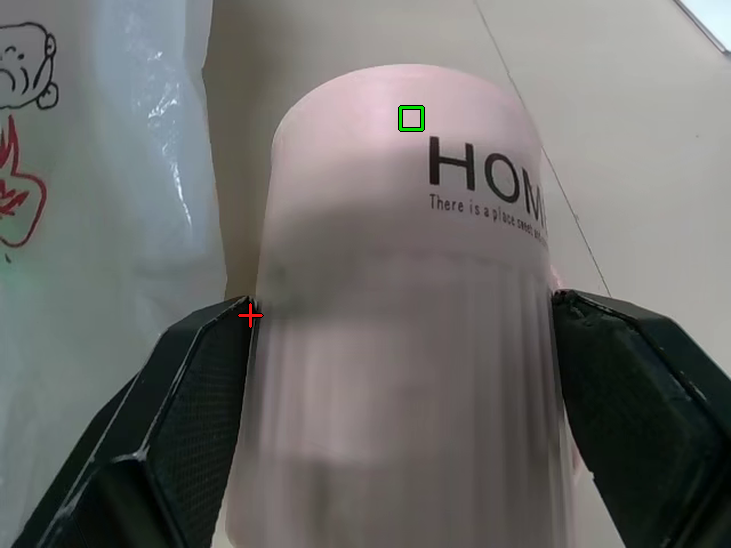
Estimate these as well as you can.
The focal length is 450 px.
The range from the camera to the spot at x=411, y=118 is 9.4 centimeters.
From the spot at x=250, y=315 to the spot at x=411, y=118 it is 5.4 centimeters.
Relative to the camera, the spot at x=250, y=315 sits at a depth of 9.9 centimeters.
